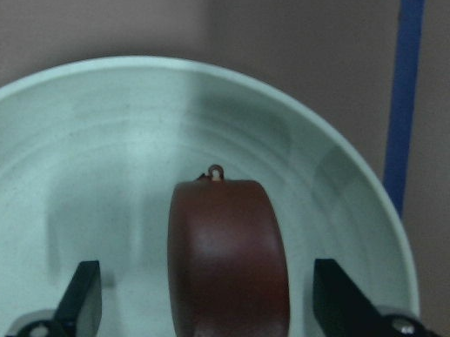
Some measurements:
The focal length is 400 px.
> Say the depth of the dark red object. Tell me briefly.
I'd say 121mm.
